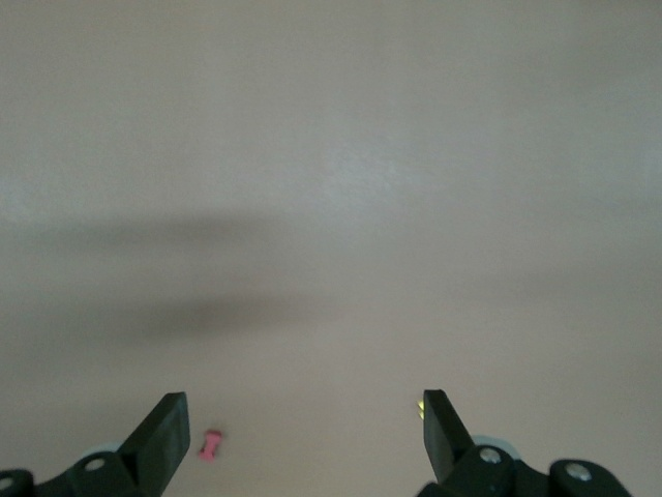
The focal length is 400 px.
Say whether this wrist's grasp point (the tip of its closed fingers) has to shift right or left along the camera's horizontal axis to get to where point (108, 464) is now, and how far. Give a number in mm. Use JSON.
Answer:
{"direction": "left", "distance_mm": 48}

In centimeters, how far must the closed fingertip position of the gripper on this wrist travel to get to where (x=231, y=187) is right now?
28.8

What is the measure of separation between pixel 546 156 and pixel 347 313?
0.280m

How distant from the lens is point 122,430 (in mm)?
422

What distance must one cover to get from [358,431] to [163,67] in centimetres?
43.5

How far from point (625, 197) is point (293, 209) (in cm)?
38.1

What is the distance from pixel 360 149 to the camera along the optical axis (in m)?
0.418

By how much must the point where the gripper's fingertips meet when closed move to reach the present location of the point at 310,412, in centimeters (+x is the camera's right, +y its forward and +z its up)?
(-1.4, 28.3, -12.2)

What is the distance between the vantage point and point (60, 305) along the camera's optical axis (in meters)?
0.401

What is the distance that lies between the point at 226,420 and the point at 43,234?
26.7 cm

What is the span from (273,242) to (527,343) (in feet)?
1.037

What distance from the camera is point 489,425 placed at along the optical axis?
0.473 metres

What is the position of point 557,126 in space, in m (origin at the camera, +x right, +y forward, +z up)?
(0.246, 0.436, 0.135)

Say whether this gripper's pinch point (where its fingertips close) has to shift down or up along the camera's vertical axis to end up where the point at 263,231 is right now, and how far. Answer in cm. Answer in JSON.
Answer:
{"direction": "up", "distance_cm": 7.9}

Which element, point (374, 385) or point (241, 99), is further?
point (374, 385)

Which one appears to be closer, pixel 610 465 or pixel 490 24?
pixel 490 24

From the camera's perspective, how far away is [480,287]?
45.2cm

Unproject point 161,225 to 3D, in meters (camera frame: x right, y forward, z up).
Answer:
(-0.173, 0.403, 0.025)

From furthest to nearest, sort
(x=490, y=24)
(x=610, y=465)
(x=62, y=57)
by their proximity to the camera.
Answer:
(x=610, y=465), (x=490, y=24), (x=62, y=57)

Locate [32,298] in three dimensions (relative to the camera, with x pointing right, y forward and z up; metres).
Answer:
(-0.301, 0.397, -0.049)

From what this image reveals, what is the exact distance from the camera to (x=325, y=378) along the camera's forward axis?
0.445 m

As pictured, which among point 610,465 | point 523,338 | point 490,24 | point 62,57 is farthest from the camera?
point 610,465

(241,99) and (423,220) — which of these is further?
(423,220)

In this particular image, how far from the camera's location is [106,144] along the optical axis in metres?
0.388

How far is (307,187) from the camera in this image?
41.7cm

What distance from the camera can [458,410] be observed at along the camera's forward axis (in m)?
0.467

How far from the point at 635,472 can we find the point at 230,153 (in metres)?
0.626
